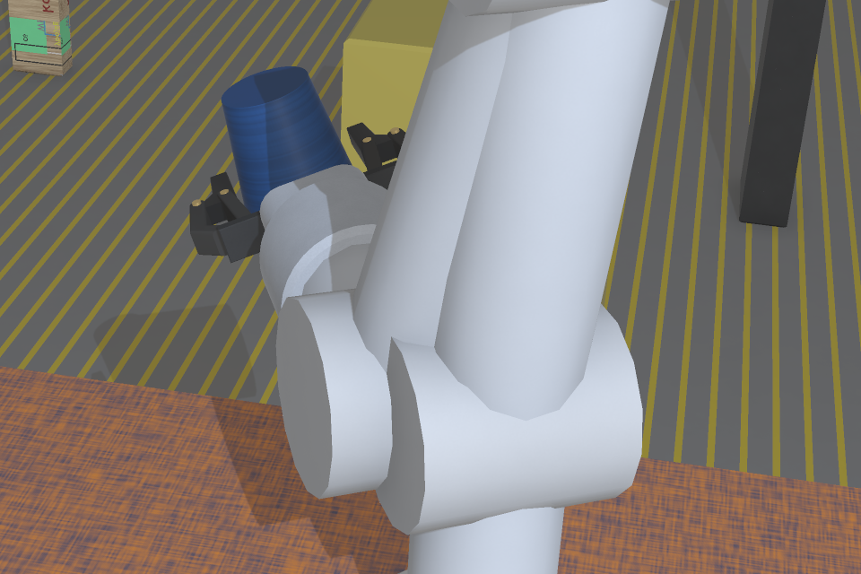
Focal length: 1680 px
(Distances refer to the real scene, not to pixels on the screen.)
<question>How far apart, point to point, are the spot at (438, 564) and the spot at (246, 341)? No need to be exact.</question>
<answer>5 feet</answer>
<question>Where along the depth axis is the spot at (165, 206), counting from the camera? No need to be exact.</question>
<answer>8 feet</answer>
<question>checking depth order, the spot at (541, 475) or the spot at (246, 341) nearer the camera?</question>
<answer>the spot at (541, 475)</answer>
